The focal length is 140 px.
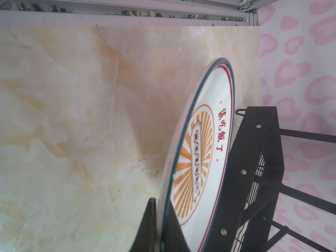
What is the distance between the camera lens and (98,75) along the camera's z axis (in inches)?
5.10

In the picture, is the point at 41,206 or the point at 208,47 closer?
the point at 41,206

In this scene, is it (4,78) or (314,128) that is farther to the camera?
(314,128)

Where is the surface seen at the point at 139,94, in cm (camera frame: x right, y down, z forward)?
(-3.3, -3.5, 16.2)

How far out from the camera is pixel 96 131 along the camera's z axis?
0.133 meters

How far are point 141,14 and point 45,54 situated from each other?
116 mm

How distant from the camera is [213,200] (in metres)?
0.206

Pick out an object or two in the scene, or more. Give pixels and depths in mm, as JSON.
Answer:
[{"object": "sunburst plate", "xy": [200, 152], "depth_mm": 152}, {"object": "rack", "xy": [256, 150], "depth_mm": 266}]

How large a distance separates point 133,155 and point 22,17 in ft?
0.462

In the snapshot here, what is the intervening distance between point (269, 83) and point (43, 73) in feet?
1.826

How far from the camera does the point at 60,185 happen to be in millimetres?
117

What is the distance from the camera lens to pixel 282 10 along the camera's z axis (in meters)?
0.389

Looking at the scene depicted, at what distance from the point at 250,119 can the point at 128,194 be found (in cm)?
28.0

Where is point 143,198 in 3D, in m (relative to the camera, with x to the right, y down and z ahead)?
(-0.033, 0.088, 0.180)

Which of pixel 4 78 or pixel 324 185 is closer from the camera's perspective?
pixel 4 78

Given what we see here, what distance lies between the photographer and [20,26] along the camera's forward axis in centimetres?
9.2

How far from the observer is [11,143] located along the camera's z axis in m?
0.093

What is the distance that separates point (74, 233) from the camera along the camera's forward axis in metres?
0.129
